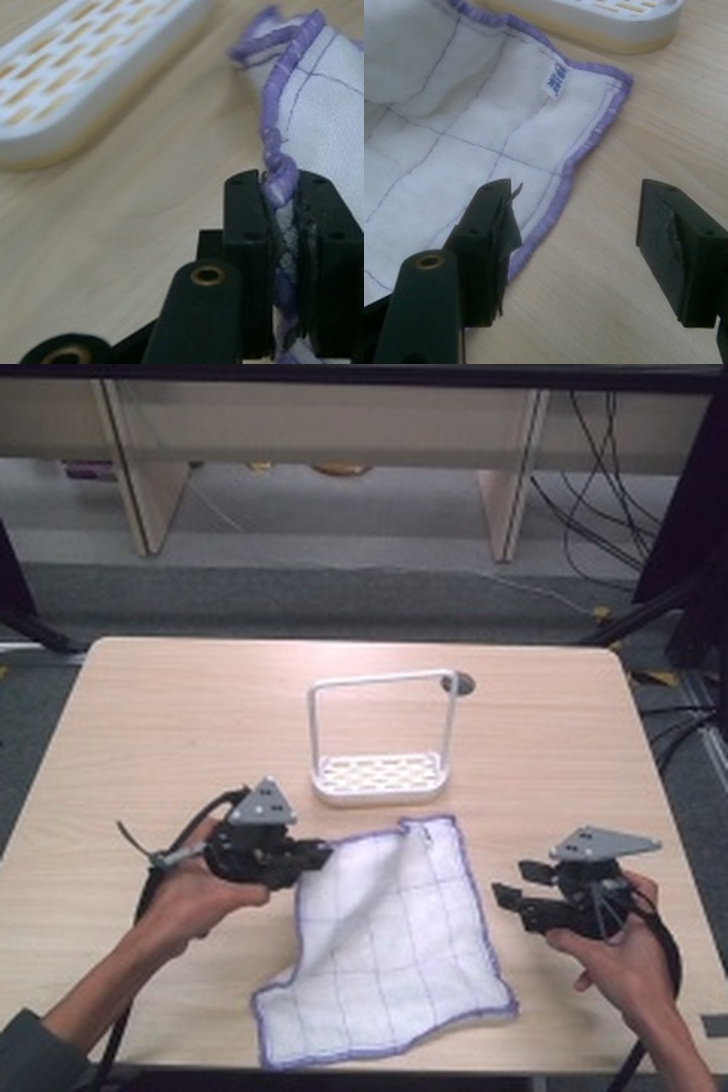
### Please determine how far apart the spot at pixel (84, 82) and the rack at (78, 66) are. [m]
0.03 meters

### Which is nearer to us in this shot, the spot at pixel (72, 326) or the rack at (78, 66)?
the spot at pixel (72, 326)

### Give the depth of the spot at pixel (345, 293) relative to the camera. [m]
0.07 meters

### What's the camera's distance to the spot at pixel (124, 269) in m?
0.18 meters

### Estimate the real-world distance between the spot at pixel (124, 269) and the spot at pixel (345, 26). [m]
0.20 meters

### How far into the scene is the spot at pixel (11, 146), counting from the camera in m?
0.19 meters

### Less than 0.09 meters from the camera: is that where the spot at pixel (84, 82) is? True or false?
false

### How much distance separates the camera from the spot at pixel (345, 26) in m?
0.26 meters

